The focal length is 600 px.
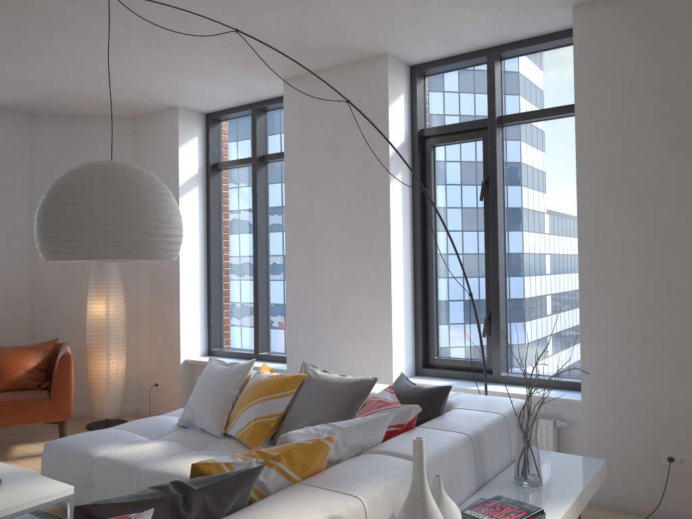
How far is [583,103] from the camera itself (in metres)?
3.60

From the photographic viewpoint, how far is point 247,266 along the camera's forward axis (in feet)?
19.0

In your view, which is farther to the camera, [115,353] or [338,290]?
[115,353]

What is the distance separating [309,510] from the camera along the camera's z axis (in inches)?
66.7

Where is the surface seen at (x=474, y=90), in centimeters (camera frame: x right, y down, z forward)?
(96, -127, 449)

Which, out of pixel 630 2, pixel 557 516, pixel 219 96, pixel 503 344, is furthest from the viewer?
pixel 219 96

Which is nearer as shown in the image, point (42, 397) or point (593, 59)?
point (593, 59)

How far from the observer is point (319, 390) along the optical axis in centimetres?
333

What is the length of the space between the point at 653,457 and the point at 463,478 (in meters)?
1.64

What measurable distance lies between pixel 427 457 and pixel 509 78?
3096mm

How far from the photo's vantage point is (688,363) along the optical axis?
328 centimetres

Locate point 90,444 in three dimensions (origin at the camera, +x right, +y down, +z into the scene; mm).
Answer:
(-1483, 1071, 3474)

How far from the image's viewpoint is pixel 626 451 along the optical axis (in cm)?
345

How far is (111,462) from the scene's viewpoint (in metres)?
3.23

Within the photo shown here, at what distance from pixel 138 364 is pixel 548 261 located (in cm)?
405

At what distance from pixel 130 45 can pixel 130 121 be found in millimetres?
1994

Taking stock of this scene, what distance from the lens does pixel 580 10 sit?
3.62 m

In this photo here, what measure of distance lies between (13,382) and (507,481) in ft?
13.4

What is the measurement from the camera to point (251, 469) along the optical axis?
5.78 feet

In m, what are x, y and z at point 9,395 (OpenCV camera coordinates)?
(-2.64, 1.07, 4.71)

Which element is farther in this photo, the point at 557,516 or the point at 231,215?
the point at 231,215

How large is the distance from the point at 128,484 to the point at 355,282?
6.91 feet

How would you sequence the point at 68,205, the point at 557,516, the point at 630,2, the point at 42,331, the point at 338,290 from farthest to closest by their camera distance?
the point at 42,331
the point at 338,290
the point at 630,2
the point at 68,205
the point at 557,516
